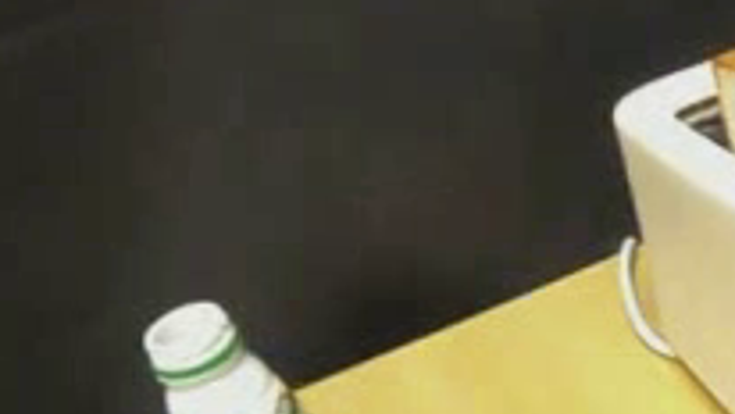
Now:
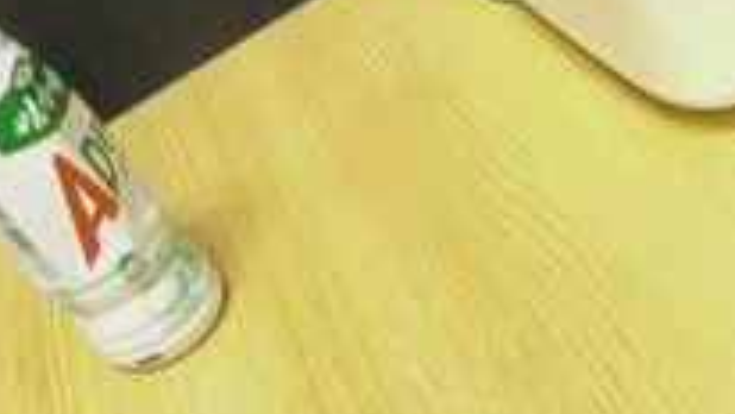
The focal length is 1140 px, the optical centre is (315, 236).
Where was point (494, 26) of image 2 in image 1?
[658, 383]
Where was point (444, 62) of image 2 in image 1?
[607, 408]
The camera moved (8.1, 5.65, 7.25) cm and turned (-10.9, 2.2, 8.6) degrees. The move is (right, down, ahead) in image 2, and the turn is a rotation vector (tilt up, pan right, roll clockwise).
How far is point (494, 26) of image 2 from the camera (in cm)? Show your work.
Match in image 1: (658, 383)
Lens distortion: too large to triangulate
Depth ≈ 55.2 cm
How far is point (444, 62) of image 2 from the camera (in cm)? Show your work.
Match in image 1: (607, 408)
Lens distortion: too large to triangulate
Depth ≈ 54.8 cm
